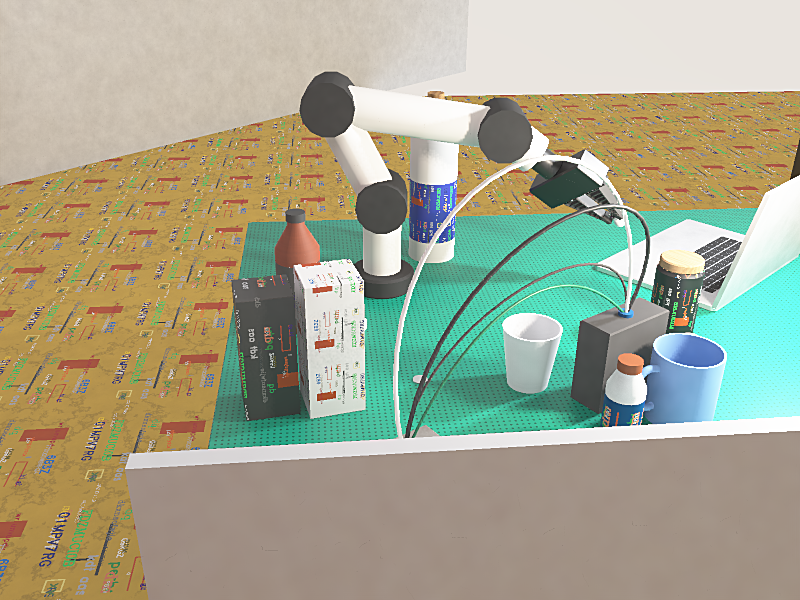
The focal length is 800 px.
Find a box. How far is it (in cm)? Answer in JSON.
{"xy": [266, 346], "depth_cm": 100.6}
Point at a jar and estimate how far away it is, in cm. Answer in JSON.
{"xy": [679, 288], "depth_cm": 120.7}
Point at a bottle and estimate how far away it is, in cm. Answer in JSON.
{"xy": [625, 393], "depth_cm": 95.8}
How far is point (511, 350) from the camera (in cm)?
109.0
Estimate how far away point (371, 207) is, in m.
1.304
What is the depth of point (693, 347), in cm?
106.9
